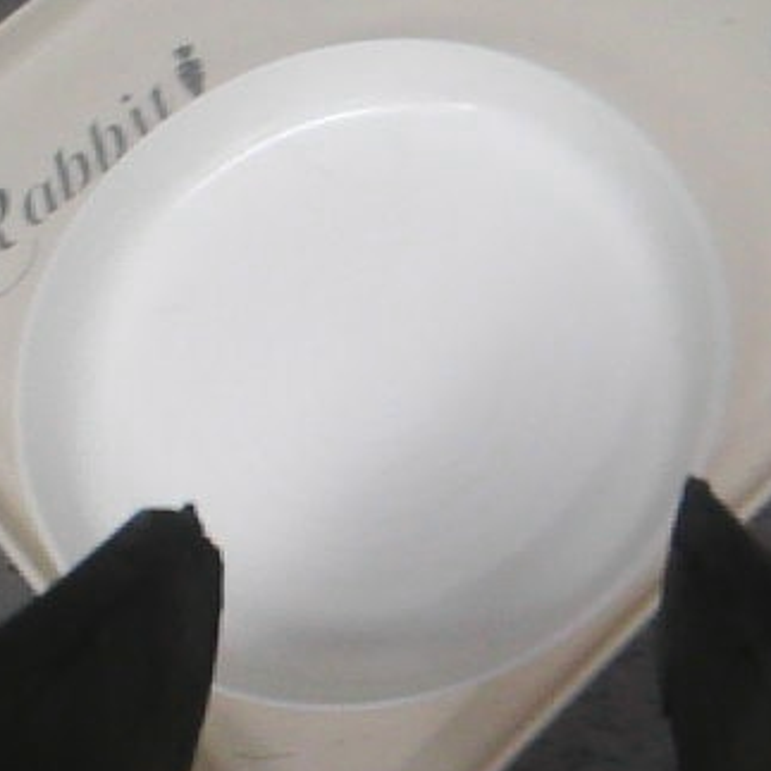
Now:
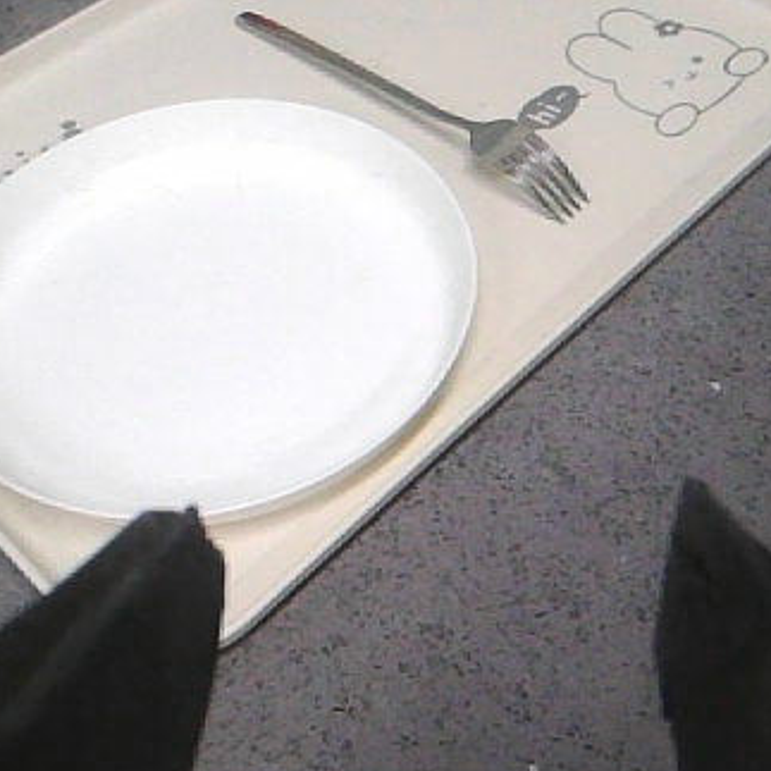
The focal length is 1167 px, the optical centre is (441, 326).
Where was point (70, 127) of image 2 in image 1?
[187, 56]
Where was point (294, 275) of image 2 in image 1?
[475, 305]
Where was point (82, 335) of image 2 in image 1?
[214, 386]
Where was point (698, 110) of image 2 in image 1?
out of view
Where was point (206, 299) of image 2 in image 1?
[364, 337]
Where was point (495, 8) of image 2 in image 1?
out of view
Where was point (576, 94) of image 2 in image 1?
out of view
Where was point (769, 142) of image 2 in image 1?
out of view
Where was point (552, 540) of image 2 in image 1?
out of view
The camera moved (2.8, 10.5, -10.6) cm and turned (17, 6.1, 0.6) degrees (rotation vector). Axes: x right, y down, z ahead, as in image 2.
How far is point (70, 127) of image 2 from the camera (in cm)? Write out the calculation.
Match in image 1: (187, 56)
Lens distortion: small
With the camera's turn undone = (187, 56) rotated by (-17, -6.1, -0.6) degrees = (59, 408)
Parallax in y = 408 - 127 = 281 px
Pixels from centre = 408 - 326 = 82 px
Depth = (focal length · move down - pixels from centre · move ahead) / parallax = (1167 · 10.5 - 82 · (-10.6)) / 281 = (12253.5 - (-869.2)) / 281 = 13122.7 / 281 = 46.7 cm
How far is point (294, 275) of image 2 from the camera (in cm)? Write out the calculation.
Match in image 1: (475, 305)
Lens distortion: small
With the camera's turn undone = (475, 305) rotated by (-17, -6.1, -0.6) degrees = (350, 661)
Parallax in y = 661 - 275 = 386 px
Pixels from centre = 661 - 326 = 335 px
Depth = (focal length · move down - pixels from centre · move ahead) / parallax = (1167 · 10.5 - 335 · (-10.6)) / 386 = (12253.5 - (-3551)) / 386 = 15804.5 / 386 = 40.9 cm
